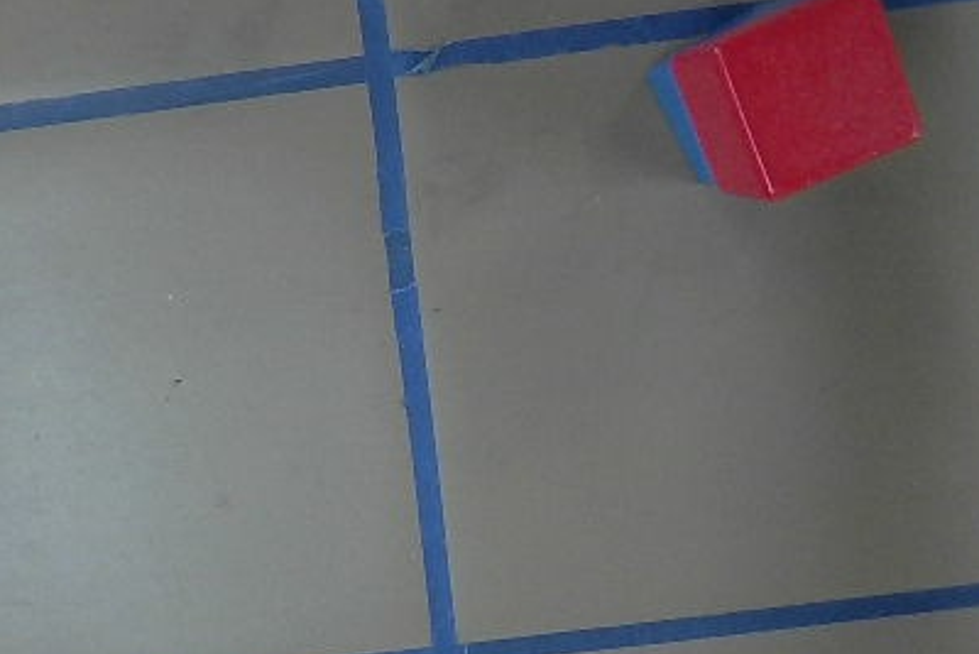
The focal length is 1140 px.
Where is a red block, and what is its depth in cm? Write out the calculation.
Position in the image: (789, 99)
Endpoints: (757, 18), (826, 180)
Size in the image = √((826 − 757)² + (180 − 18)²) = 176 px
True size ≈ 5.2 cm
Depth = focal length × true size ÷ size in the image = 1140 × 5.2 ÷ 176 = 33.7 cm
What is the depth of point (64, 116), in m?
0.43
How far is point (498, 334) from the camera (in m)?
0.45
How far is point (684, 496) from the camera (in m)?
0.46
